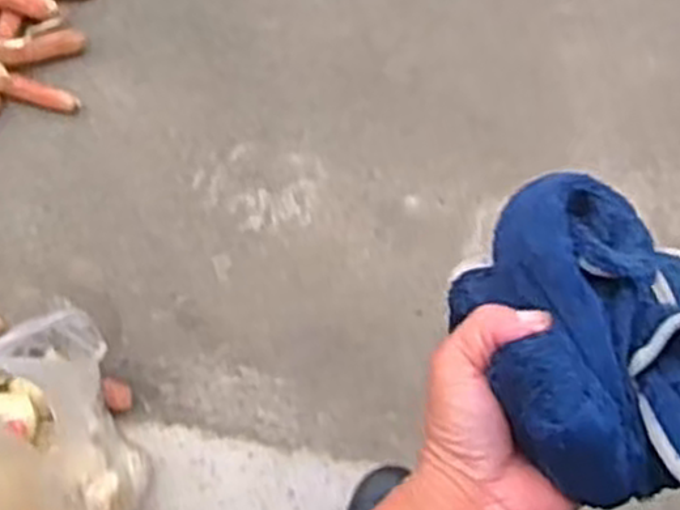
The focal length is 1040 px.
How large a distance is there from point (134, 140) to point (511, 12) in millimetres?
559

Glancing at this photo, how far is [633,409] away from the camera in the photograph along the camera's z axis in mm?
449

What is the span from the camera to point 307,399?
136.7 cm

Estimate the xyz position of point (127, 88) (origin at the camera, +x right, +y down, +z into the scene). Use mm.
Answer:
(-293, -230, 1440)

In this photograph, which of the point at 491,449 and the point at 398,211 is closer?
the point at 491,449

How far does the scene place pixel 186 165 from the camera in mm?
1422

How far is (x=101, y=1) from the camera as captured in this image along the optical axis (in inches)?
57.81

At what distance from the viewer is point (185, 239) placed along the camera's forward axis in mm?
1399

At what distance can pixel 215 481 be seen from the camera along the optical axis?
4.389ft

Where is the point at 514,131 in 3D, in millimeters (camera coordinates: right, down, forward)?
(238, -169, 1409)

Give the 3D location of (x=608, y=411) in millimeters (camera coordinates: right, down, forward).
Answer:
(112, 65, 429)

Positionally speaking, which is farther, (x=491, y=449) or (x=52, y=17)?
(x=52, y=17)

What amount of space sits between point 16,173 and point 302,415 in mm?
511

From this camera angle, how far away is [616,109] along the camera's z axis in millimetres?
1409

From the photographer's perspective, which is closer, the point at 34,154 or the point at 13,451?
the point at 13,451

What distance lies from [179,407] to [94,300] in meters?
0.189

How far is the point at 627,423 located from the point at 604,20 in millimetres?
1116

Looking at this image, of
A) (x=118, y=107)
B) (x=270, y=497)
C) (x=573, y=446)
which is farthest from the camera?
(x=118, y=107)

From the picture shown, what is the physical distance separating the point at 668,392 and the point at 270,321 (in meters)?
0.973

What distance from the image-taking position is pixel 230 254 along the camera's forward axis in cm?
139.9

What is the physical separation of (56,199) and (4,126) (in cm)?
12.4

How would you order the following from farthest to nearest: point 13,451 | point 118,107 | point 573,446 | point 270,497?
point 118,107 > point 270,497 > point 13,451 > point 573,446

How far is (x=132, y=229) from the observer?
4.612 ft
